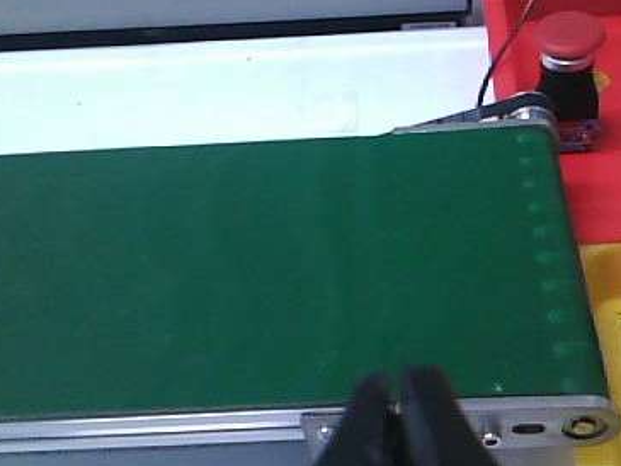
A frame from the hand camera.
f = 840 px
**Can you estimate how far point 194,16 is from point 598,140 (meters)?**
approximately 0.296 m

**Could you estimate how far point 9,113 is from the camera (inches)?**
approximately 22.7 in

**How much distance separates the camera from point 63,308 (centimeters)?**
approximately 35.6 cm

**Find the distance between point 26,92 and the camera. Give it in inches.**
approximately 23.2 in

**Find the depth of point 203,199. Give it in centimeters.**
approximately 38.8 cm

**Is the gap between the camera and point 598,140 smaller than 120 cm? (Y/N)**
Y

